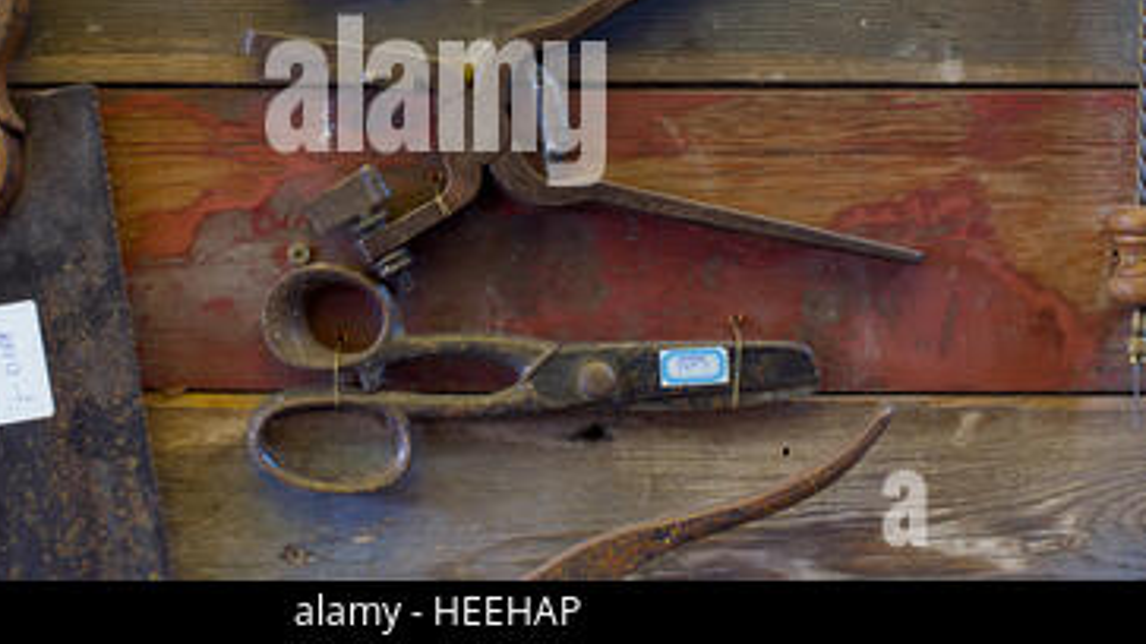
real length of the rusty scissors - 9 inches
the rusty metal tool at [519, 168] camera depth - 25 inches
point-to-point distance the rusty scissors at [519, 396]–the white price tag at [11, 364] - 8 inches
